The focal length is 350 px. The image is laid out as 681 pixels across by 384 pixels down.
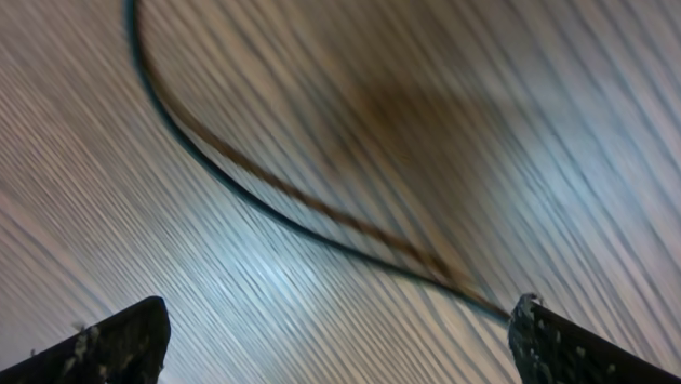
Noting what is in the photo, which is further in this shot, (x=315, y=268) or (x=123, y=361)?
(x=315, y=268)

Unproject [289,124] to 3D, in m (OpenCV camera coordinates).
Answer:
(-0.020, -0.026, 0.134)

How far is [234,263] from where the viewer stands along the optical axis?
0.16m

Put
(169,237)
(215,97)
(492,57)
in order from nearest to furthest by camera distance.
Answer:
(492,57), (215,97), (169,237)

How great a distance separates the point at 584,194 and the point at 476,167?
1.51 inches

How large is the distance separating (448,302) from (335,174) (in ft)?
0.23

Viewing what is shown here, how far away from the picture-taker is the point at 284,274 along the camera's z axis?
15.5cm

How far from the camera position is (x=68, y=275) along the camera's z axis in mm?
182

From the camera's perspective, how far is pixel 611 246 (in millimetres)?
126

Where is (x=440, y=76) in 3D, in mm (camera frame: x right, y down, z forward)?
(34, -39, 119)

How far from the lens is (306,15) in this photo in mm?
121

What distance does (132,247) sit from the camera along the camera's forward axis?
16.8 cm

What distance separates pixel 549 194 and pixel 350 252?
0.08 m

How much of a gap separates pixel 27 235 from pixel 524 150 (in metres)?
0.23

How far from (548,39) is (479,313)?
10.4 cm

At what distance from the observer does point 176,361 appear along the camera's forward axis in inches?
7.29

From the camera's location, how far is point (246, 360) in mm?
175

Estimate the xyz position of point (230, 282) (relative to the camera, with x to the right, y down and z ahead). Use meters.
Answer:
(-0.051, 0.042, 0.162)

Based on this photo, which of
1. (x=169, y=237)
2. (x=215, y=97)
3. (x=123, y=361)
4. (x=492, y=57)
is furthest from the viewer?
(x=169, y=237)

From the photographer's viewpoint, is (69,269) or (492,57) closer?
(492,57)

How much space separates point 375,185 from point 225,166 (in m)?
0.06

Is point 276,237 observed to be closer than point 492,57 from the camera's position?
No

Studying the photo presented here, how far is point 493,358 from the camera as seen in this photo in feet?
0.49
